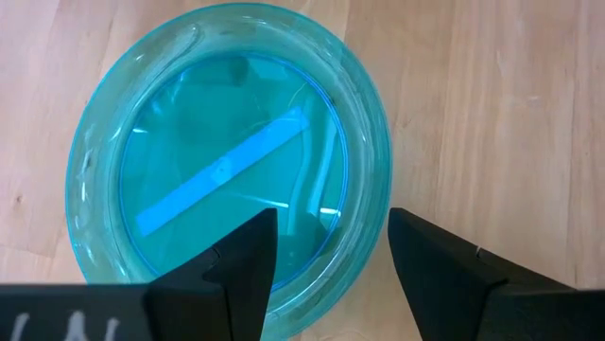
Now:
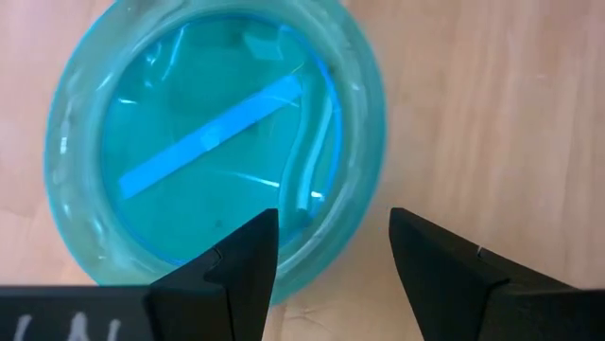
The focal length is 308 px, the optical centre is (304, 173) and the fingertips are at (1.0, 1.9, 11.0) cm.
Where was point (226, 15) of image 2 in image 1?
[228, 56]
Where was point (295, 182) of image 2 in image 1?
[304, 204]
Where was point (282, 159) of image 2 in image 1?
[290, 184]
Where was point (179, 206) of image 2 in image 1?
[195, 239]
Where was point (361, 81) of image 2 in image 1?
[363, 109]
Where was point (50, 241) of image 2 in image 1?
[72, 279]
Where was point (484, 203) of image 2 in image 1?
[489, 218]
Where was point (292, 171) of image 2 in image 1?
[300, 195]
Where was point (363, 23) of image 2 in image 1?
[361, 54]
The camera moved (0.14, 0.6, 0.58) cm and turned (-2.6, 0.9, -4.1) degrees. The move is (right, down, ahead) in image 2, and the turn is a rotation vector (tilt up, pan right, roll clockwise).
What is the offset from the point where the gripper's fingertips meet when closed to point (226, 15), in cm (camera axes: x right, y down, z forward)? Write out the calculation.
Match in image 1: (228, 56)
Lens distortion: small
Corrected for the turn = (228, 56) rotated by (2.6, -0.9, 4.1) degrees = (231, 34)
Parallax in y = 34 - 15 = 19 px
Pixels from centre = 34 - 173 = -139 px
Depth = (focal length * move down - pixels from centre * move ahead) / parallax = (308 * 0.6 - (-139) * 0.58) / 19 = (184.8 - (-80.62)) / 19 = 265.42 / 19 = 14.0 cm
Right of the camera = (x - centre x) * depth / focal length = (226 - 304) * 14.0 / 308 = -3.5 cm
Down from the camera = (y - centre y) * depth / focal length = (15 - 173) * 14.0 / 308 = -7.2 cm
From the fingertips = (right, down, depth) - fingertips = (-3.5, -7.2, 14.0) - (1.0, 1.9, 11.0) = (-4.5, -9.1, 3.0) cm
Between the fingers? no
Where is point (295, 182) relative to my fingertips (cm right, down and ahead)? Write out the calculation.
Match in image 1: (304, 204)
Lens distortion: small
Corrected for the turn = (304, 204) rotated by (2.6, -0.9, 4.1) degrees = (297, 190)
Parallax in y = 190 - 182 = 8 px, too small to triangulate
Estimated depth ~ 12.5 cm
Right of the camera = (x - centre x) * depth / focal length = (295 - 304) * 12.5 / 308 = -0.4 cm
Down from the camera = (y - centre y) * depth / focal length = (182 - 173) * 12.5 / 308 = 0.4 cm
From the fingertips = (right, down, depth) - fingertips = (-0.4, 0.4, 12.5) - (1.0, 1.9, 11.0) = (-1.4, -1.5, 1.5) cm
Between the fingers? no
